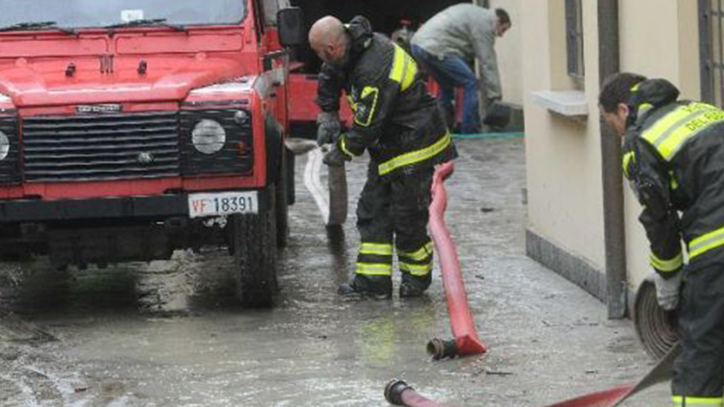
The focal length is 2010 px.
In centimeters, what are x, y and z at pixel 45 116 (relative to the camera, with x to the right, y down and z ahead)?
(-183, -50, 1166)

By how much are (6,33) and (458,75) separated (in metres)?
9.68

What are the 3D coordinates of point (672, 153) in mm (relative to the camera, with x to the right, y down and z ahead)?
(1189, -190, 7698)

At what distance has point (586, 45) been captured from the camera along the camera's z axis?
1246 cm

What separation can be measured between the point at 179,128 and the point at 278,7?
3321 mm

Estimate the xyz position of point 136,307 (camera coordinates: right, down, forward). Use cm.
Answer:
(-141, 65, 1261)

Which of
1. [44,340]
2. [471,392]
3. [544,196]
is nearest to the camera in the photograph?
[471,392]

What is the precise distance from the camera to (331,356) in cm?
1068

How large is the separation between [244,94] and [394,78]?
3.09 feet

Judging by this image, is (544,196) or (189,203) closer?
(189,203)

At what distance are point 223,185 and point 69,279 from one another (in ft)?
8.77

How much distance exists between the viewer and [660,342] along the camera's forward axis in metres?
8.58

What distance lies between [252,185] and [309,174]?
7.97 metres

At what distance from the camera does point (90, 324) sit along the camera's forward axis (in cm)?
1204

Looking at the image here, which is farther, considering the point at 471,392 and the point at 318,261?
the point at 318,261

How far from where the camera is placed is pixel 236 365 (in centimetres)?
1051

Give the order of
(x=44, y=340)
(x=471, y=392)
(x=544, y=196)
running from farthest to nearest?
(x=544, y=196) → (x=44, y=340) → (x=471, y=392)

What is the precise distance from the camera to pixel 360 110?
1206cm

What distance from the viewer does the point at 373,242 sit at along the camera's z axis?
12433 mm

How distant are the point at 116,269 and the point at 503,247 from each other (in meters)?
2.83

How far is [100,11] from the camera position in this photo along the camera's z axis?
1286 centimetres

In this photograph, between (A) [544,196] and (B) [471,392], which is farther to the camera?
(A) [544,196]

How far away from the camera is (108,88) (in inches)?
467
